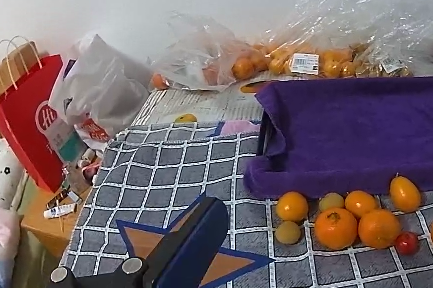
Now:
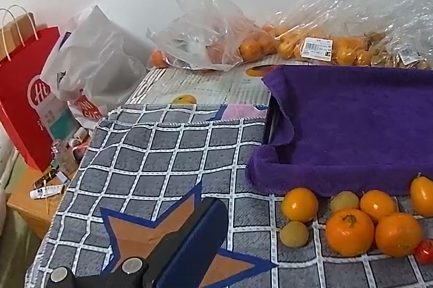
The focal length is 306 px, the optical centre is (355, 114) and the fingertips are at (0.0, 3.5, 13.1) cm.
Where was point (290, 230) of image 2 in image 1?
[284, 229]
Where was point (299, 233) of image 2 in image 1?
[292, 232]
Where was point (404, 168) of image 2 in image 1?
[387, 170]
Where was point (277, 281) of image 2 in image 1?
[274, 273]
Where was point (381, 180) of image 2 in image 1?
[364, 182]
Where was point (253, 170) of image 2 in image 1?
[250, 179]
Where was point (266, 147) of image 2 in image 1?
[260, 158]
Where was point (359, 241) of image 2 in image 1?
[344, 235]
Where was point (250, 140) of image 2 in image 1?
[247, 152]
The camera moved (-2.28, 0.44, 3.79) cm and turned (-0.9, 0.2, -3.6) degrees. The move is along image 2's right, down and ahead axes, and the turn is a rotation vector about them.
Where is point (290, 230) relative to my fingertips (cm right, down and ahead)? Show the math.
Same point in image 1: (284, 229)
Lens distortion: too large to triangulate
Estimated depth ≈ 25.2 cm
Right of the camera ≈ -5.8 cm
Down from the camera ≈ 10.2 cm
From the fingertips = (right, down, depth) − fingertips = (-5.8, 10.2, 25.2) − (0.0, 3.5, 13.1) = (-5.8, 6.7, 12.1) cm
Between the fingers? no
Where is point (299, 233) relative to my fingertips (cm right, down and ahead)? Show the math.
Same point in image 1: (292, 232)
Lens distortion: too large to triangulate
Estimated depth ≈ 25.2 cm
Right of the camera ≈ -4.9 cm
Down from the camera ≈ 10.5 cm
From the fingertips = (right, down, depth) − fingertips = (-4.9, 10.5, 25.2) − (0.0, 3.5, 13.1) = (-4.9, 7.0, 12.1) cm
Between the fingers? no
